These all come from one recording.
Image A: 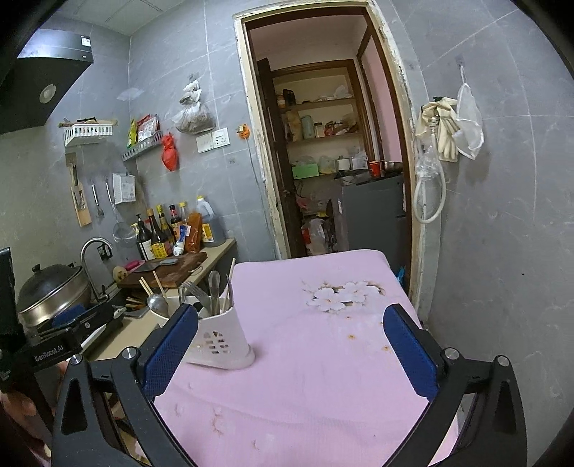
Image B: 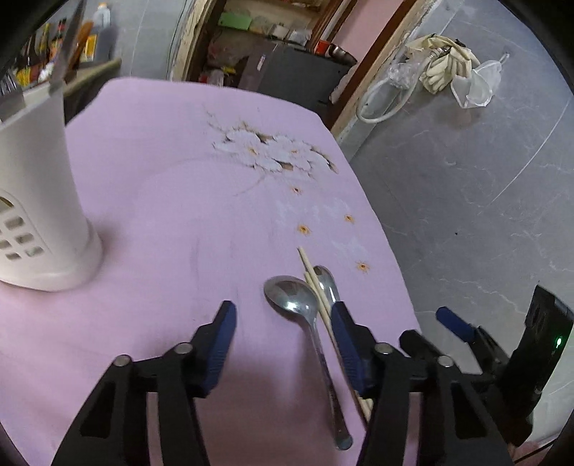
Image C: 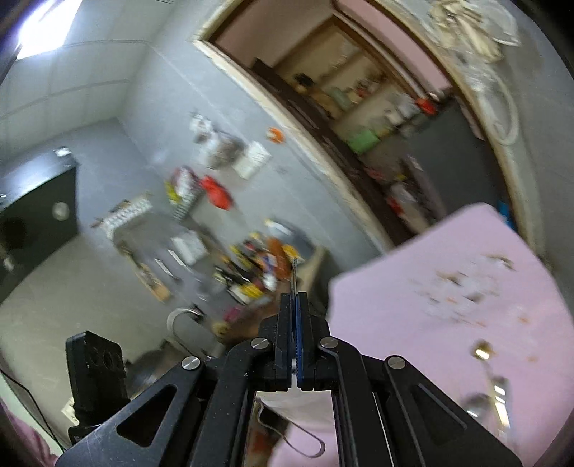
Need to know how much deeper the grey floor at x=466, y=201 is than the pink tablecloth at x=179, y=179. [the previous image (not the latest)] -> Looks like 28.2 cm.
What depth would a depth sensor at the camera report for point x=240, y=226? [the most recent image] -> Depth: 111.8 cm.
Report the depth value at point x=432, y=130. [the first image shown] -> Close to 65.7 cm.
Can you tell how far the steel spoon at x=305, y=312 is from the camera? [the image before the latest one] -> The camera is 16.0 cm from the steel spoon at x=305, y=312.
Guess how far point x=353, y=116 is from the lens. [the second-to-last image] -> That's 78.9 cm.
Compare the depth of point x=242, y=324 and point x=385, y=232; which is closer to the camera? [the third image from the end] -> Point x=242, y=324.
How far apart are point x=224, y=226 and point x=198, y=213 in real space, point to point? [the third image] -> Best guess: 18.0 cm.
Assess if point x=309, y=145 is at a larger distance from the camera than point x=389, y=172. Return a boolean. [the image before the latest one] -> false
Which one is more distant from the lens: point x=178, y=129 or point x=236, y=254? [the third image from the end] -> Point x=236, y=254 is more distant.
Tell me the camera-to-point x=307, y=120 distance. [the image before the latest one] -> The depth is 40.3 cm.
